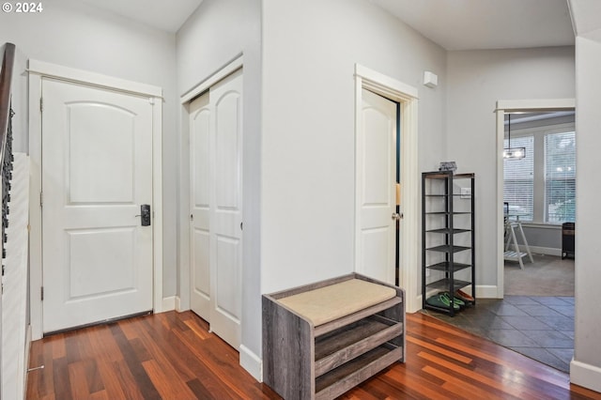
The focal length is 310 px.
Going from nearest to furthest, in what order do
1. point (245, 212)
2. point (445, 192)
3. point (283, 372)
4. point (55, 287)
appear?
point (283, 372), point (245, 212), point (55, 287), point (445, 192)

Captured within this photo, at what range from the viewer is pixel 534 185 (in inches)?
239

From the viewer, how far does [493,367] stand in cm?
203

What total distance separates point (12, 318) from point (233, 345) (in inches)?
54.1

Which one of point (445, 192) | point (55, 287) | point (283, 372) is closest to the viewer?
point (283, 372)

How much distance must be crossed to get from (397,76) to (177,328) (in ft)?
9.82

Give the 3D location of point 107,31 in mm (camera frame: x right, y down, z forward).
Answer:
(-1701, -1486, 2709)

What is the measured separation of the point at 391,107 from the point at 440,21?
2.97 feet

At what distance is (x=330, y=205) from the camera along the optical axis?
227 cm

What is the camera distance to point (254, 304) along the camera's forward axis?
1.99m

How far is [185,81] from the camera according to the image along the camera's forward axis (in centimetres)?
295

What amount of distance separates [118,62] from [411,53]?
2.76 metres

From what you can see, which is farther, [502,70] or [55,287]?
[502,70]

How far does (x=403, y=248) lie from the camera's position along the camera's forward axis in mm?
3010

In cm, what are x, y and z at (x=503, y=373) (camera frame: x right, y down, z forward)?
(131, 111, 197)

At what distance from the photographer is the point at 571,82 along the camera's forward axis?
3418mm

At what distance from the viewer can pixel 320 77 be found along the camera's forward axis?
221 cm

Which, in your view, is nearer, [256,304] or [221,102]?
[256,304]

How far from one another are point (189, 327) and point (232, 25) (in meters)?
2.45

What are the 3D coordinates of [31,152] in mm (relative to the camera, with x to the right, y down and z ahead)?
(-2074, -366, 2369)

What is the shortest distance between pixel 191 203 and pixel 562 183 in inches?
258

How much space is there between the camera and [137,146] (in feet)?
9.41
